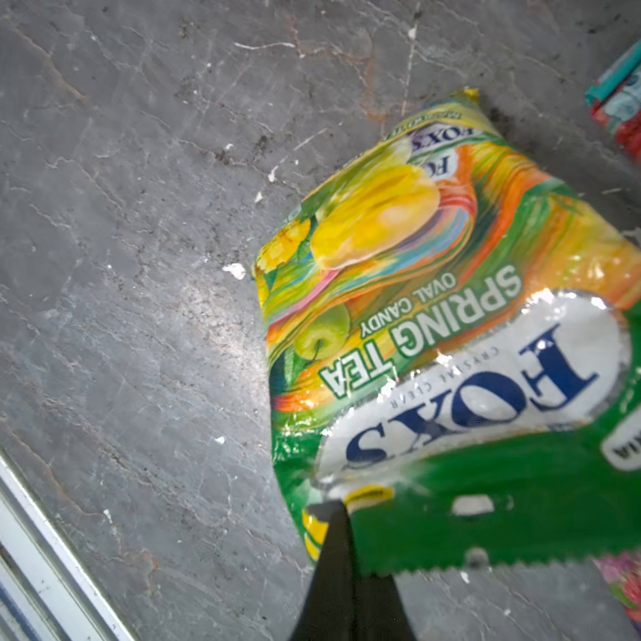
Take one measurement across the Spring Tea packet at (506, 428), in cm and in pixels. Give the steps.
Physical size ~ 9.1 cm
Edge pixels: (420, 568), (623, 238)
Apparent size = sqrt((623 - 420)**2 + (568 - 238)**2) = 387 px
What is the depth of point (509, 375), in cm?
9.9
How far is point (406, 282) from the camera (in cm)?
12.1
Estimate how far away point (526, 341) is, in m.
0.100
